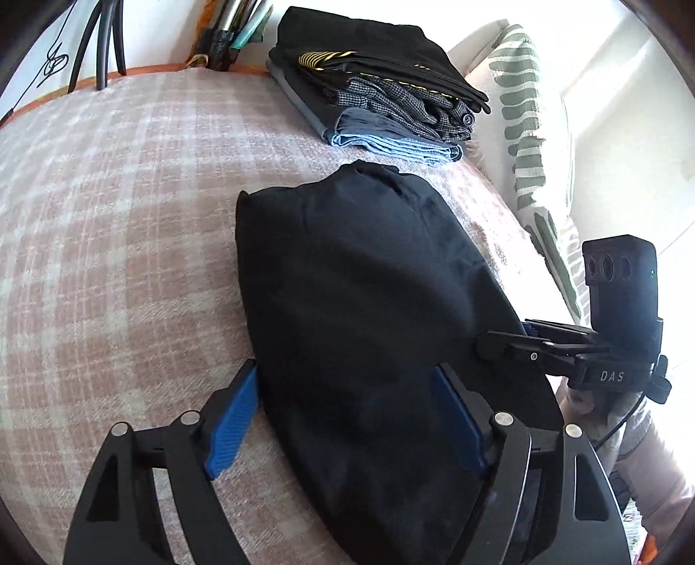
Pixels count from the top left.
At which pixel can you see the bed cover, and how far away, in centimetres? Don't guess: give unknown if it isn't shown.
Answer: (121, 226), 11.3 centimeters
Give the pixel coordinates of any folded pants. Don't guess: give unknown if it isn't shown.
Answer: (360, 296)
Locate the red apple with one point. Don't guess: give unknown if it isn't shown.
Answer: unknown
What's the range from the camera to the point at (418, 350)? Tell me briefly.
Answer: It's about 13.9 centimeters away.
